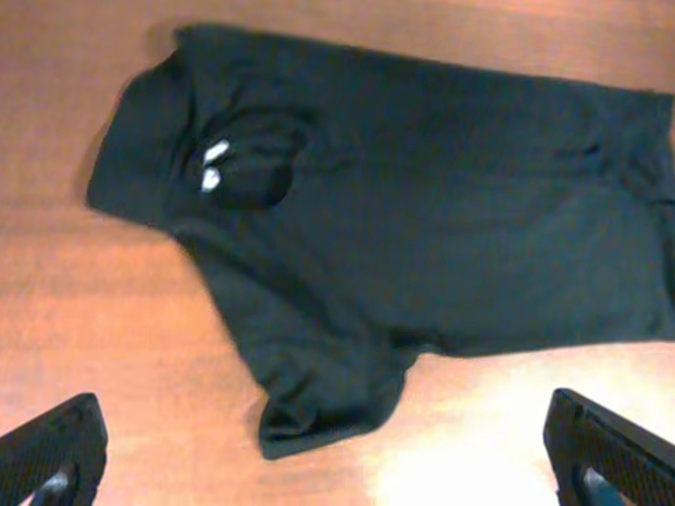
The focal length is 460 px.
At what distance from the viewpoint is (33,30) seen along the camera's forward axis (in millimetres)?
401

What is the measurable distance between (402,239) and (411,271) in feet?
0.107

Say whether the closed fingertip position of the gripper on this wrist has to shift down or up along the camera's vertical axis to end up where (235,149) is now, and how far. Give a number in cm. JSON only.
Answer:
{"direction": "up", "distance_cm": 12.8}

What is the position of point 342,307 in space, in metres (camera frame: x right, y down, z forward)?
(0.004, 0.049, 0.417)

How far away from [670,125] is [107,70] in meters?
0.632

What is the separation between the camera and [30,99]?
391 mm

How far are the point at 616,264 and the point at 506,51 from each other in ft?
0.881

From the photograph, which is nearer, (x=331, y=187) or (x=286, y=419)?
(x=286, y=419)

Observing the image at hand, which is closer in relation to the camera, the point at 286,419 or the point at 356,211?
the point at 286,419

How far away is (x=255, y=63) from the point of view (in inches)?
17.28

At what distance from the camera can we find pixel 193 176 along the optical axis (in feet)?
1.326

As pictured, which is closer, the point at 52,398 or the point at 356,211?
the point at 52,398

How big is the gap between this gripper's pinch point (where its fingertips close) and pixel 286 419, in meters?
0.306

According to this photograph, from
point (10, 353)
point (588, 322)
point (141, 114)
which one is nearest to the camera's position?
point (10, 353)

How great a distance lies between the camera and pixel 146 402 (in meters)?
0.371

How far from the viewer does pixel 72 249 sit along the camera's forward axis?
37.8 centimetres

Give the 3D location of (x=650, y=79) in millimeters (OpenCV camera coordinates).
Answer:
(385, -214, 563)

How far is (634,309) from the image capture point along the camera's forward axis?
498 millimetres

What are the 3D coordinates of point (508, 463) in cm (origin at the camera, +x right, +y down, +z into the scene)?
(16.3, 20.1, 43.6)

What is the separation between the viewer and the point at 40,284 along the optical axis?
368 millimetres

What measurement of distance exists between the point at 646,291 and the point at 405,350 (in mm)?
303

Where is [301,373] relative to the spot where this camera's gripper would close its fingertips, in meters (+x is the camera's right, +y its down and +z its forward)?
(-0.028, 0.070, 0.298)

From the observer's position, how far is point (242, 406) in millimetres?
388

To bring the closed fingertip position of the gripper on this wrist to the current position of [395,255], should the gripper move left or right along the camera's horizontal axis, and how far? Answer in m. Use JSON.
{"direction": "right", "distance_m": 0.059}

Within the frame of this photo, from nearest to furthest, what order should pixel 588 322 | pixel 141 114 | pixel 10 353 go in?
pixel 10 353, pixel 141 114, pixel 588 322

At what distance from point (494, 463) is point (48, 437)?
1.446ft

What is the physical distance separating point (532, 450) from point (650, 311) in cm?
20.8
